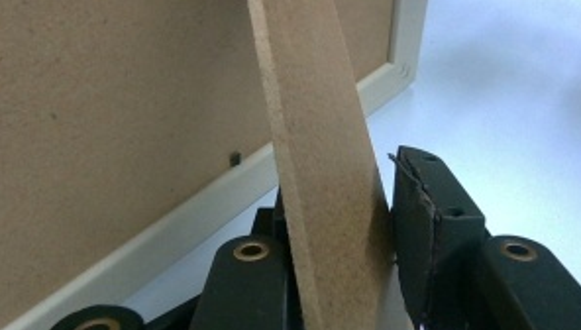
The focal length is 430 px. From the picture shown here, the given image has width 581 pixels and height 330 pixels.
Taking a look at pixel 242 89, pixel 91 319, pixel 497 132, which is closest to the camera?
pixel 91 319

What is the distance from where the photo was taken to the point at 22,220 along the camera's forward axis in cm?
14.3

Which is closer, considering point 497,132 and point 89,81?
point 89,81

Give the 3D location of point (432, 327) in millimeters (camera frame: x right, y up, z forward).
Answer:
(28, -31, 80)

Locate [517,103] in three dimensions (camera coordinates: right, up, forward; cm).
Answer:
(13.6, 3.7, 24.6)

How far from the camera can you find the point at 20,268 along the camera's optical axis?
0.151 metres

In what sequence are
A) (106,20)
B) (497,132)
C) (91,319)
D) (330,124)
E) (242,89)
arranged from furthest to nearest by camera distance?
(497,132) > (242,89) > (106,20) > (330,124) > (91,319)

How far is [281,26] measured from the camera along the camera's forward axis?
0.274ft

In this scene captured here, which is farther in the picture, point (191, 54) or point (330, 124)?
point (191, 54)

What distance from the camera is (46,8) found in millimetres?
116

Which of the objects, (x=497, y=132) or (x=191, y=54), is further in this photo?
(x=497, y=132)

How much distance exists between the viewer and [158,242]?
0.597 ft

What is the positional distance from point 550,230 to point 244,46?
6.59 inches

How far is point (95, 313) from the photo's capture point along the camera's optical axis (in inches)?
2.55

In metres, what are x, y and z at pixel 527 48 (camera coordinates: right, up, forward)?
(0.159, 0.079, 0.275)

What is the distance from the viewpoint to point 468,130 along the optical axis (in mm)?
232

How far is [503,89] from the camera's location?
9.96 inches

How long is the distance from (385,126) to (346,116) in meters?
0.139

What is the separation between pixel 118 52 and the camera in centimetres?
13.4

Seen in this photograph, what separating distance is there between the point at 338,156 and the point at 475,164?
0.159 meters

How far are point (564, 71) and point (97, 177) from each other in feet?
0.913

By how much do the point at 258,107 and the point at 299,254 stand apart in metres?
0.126

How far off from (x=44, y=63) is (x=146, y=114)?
3.7 cm
